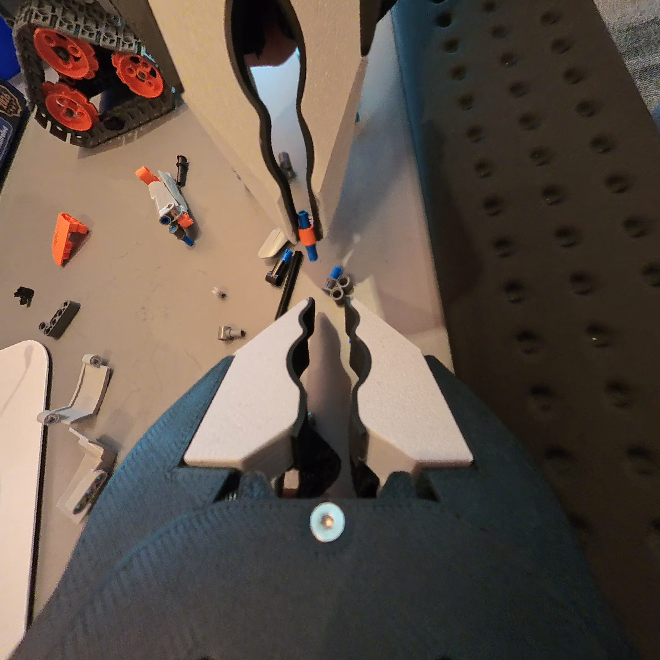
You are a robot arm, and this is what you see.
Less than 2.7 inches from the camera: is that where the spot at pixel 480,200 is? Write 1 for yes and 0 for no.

0

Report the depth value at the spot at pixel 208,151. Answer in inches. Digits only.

8.8

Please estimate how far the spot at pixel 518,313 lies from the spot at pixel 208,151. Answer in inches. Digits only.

9.8

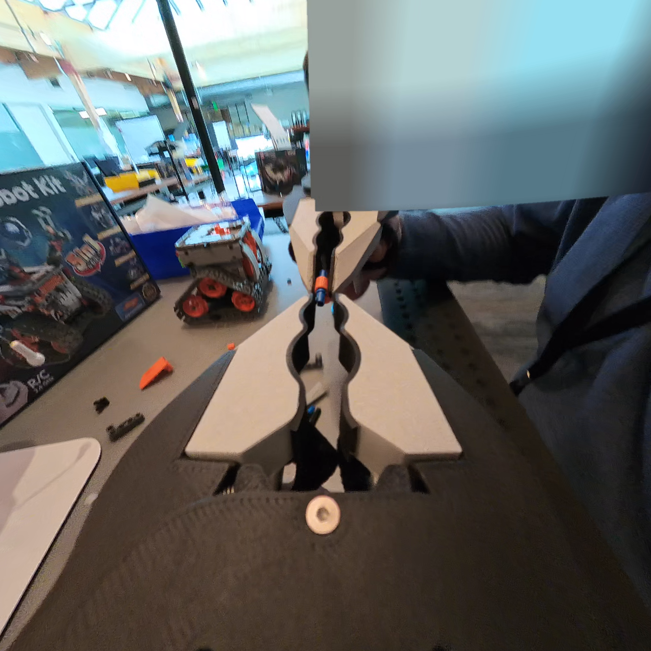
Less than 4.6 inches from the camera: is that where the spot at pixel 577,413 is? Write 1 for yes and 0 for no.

0

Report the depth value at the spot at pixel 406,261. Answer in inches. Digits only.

13.6

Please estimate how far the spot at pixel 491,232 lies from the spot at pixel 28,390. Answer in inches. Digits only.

23.9

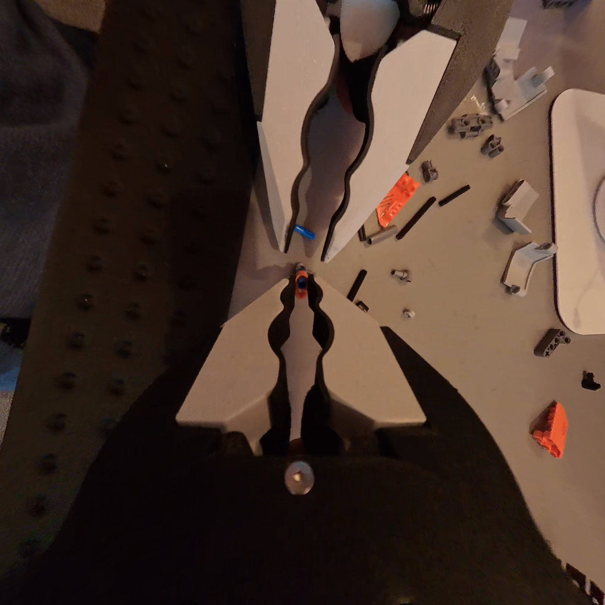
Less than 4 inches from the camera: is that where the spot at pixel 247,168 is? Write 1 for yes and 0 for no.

0

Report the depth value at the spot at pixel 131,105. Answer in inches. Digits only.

5.7

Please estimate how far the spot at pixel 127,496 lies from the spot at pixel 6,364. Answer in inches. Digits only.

8.4

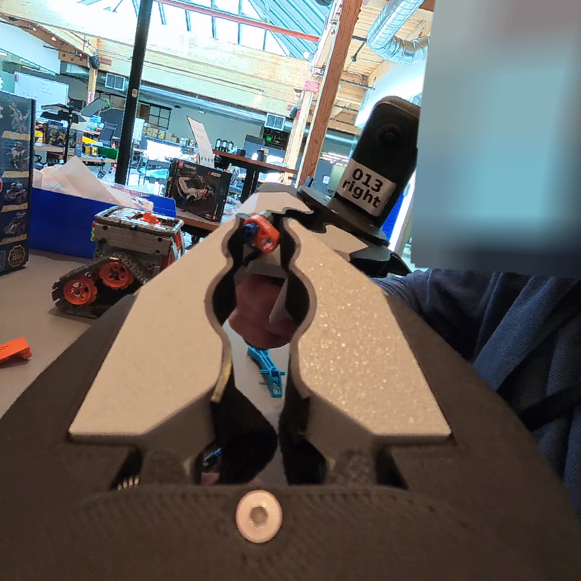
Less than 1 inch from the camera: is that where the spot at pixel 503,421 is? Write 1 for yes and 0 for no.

0

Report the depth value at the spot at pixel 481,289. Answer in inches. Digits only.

15.3

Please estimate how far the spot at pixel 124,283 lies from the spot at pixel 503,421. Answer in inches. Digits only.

16.7

